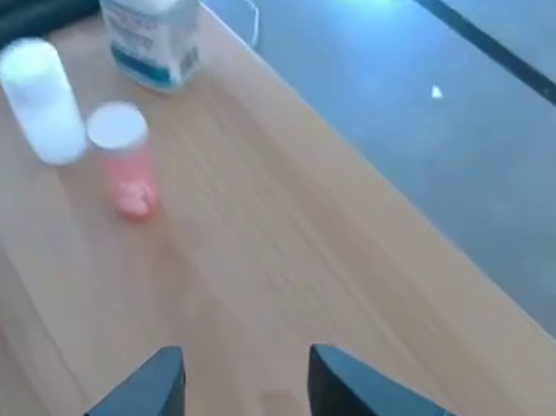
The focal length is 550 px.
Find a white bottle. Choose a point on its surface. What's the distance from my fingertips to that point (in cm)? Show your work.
Where the fingertips would meet: pixel (258, 367), depth ~ 10.9 cm
White bottle: pixel (32, 78), depth ~ 26.7 cm
Forward = object depth - fingertip depth = 26.7 - 10.9 = 15.8 cm
Right of the fingertips ~ -9.5 cm
Down from the fingertips ~ -11.5 cm
Straight-line distance = sqrt(forward**2 + right**2 + down**2) = sqrt(15.8**2 + (-9.5)**2 + (-11.5)**2) = 21.7 cm
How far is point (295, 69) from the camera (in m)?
1.755
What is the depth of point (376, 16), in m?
1.860
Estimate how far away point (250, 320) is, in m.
0.265
